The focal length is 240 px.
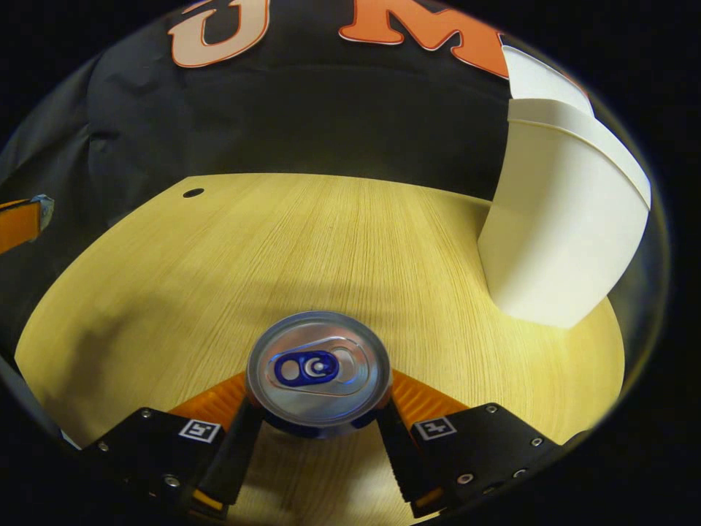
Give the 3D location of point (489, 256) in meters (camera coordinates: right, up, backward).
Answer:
(0.197, 0.011, -0.288)

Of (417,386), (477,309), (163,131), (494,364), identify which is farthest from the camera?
(163,131)

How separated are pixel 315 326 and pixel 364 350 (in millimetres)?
28

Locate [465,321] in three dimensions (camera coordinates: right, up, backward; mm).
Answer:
(129, -71, -229)

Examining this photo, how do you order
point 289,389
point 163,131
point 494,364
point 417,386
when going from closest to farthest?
point 289,389 < point 417,386 < point 494,364 < point 163,131

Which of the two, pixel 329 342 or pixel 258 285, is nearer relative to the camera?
pixel 329 342

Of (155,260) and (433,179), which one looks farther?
(433,179)

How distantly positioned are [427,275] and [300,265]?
158 mm

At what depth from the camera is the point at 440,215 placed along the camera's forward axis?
0.420 metres

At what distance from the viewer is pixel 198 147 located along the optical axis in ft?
1.497

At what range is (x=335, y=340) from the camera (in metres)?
0.108

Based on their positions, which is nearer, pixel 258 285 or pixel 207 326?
pixel 207 326

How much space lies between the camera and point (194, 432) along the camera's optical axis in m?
0.049

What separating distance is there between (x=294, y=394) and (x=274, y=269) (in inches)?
7.86

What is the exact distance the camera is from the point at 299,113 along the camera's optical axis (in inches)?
15.52

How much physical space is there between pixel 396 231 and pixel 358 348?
279 mm

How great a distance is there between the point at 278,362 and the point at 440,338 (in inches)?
6.77

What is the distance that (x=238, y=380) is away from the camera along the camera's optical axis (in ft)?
0.360

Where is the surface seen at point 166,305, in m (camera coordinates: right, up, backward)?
(-0.205, -0.055, -0.201)

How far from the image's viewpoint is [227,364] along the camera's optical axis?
0.540 feet

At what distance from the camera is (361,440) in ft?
0.416

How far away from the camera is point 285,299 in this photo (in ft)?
0.762

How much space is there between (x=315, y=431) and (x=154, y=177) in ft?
2.402
